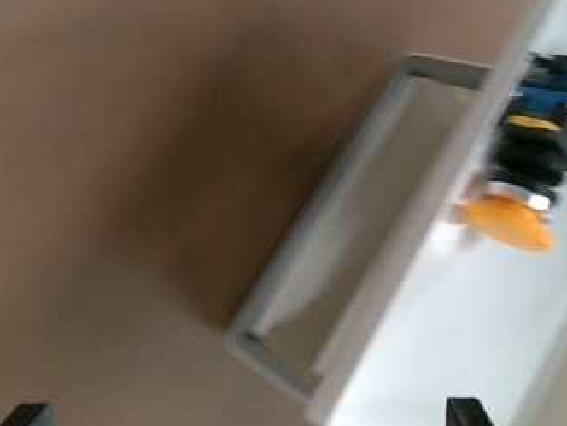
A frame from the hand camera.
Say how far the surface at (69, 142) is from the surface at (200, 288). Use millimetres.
158mm
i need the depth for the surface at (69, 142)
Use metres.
0.377m
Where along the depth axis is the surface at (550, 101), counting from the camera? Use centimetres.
34.0cm
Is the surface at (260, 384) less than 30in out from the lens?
Yep
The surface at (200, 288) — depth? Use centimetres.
48.8cm
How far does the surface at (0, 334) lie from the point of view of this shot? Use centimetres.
39.1cm
